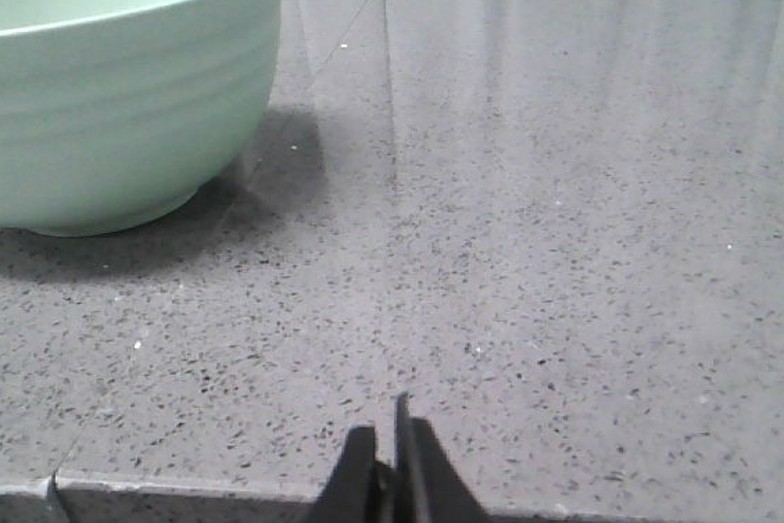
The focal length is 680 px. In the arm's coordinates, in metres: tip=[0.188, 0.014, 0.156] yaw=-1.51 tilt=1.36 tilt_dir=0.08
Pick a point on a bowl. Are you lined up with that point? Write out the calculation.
Bowl: pixel (93, 111)
Spot straight below the gripper: below the image
Offset right in the image ≈ -0.096 m
Offset up in the image ≈ 0.143 m
Image right, in the arm's axes = (cos(yaw), sin(yaw)) = (cos(-1.51), sin(-1.51)) = (0.061, -0.998)
Image up, in the arm's axes = (-sin(yaw), cos(yaw)) = (0.998, 0.061)
Move = offset right · image right + offset up · image up = -0.096 · (0.061, -0.998) + 0.143 · (0.998, 0.061) = (0.137, 0.105) m
New position = tip + move = (0.188, 0.014) + (0.137, 0.105) = (0.325, 0.119) m
Distance to move = √(0.137² + 0.105²) = 0.173 m
Lined up (within 0.02 m)? 0.173 ≥ 0.02, so no
